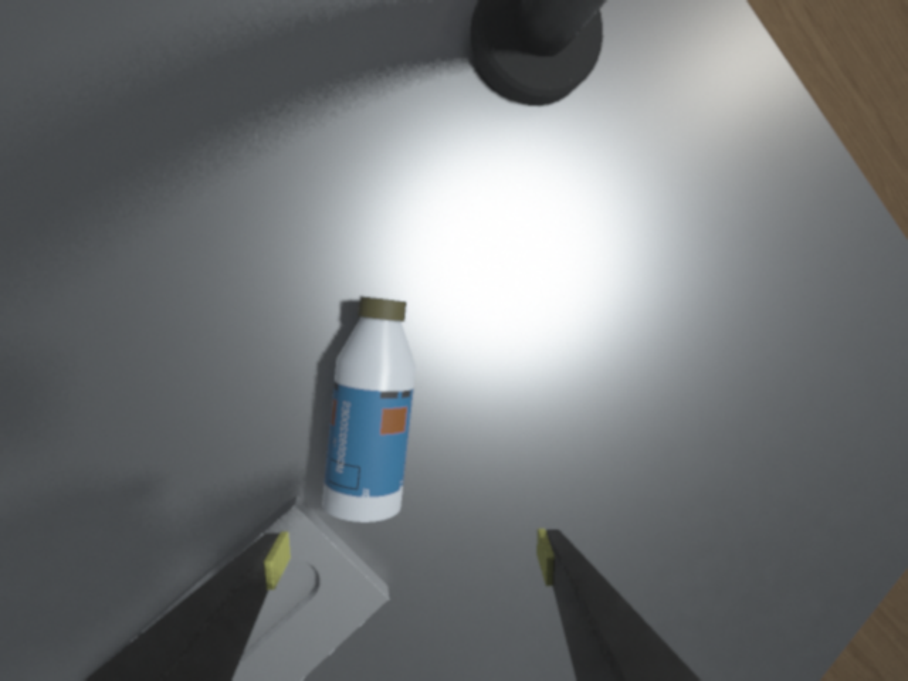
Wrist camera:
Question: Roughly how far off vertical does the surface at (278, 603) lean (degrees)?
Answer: ~90°

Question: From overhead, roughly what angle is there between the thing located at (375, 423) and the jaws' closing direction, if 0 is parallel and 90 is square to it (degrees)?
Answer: ~83°

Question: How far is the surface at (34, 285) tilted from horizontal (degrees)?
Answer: ~0°

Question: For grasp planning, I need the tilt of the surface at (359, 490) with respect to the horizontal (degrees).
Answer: ~9°

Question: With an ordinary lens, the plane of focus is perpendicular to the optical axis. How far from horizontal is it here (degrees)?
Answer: ~13°

